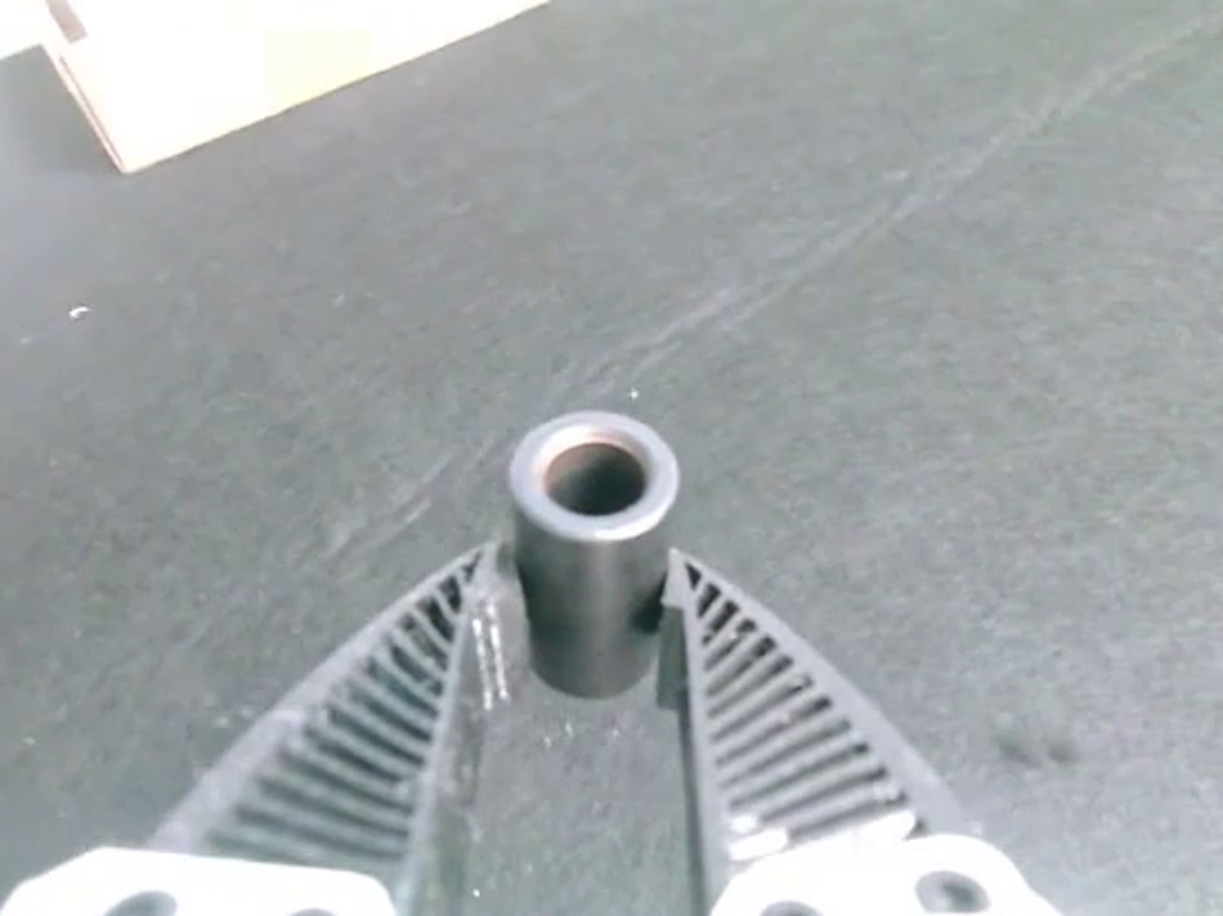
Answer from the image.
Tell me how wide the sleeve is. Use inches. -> about 0.7 inches
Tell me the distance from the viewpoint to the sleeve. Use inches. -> about 4.3 inches
